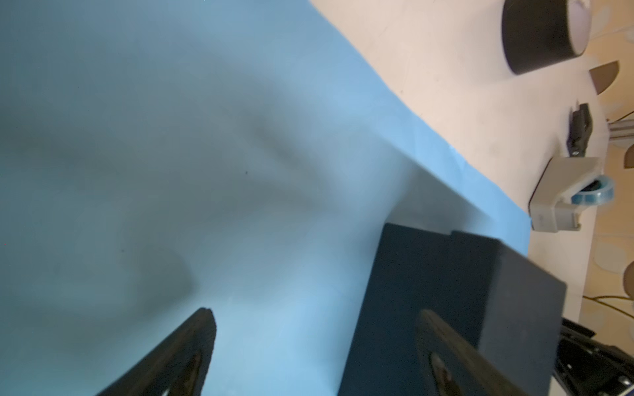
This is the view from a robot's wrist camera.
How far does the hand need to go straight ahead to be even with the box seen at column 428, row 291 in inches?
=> 1.2
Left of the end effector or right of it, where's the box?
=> right
